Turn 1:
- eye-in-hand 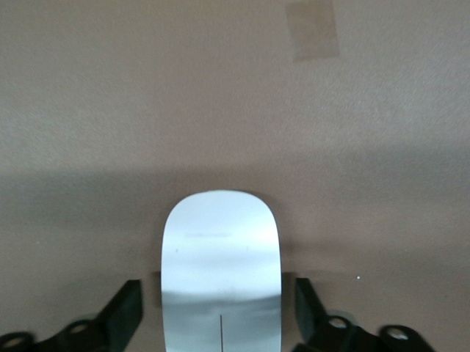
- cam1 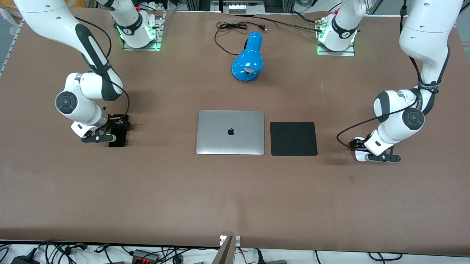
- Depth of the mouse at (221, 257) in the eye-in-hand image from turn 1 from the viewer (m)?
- 0.136 m.
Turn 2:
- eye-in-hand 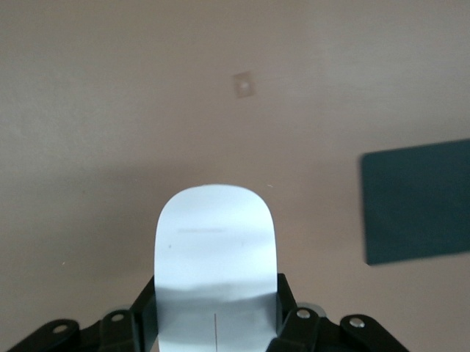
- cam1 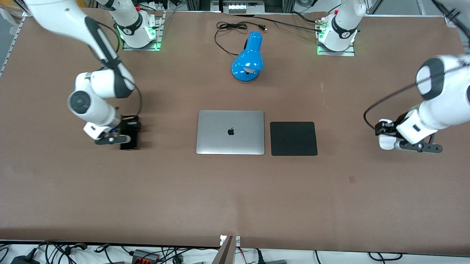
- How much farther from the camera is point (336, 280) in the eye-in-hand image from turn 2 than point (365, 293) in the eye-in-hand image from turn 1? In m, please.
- 0.254 m.
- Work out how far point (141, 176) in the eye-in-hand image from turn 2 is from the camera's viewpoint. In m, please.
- 0.370 m.
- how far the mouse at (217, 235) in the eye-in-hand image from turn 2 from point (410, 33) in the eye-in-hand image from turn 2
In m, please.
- 0.359 m.
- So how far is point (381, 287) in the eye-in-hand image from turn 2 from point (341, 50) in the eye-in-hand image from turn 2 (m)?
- 0.326 m.
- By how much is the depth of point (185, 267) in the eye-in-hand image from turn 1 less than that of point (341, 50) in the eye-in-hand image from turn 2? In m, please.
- 0.205 m.
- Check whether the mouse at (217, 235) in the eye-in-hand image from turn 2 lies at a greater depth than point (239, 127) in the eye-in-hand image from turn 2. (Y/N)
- N.
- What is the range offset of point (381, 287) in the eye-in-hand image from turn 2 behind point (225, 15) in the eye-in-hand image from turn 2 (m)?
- 0.074 m.
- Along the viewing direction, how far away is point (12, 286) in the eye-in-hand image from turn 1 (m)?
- 0.151 m.
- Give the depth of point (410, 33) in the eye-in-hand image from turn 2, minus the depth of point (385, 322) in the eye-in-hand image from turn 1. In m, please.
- 0.188 m.
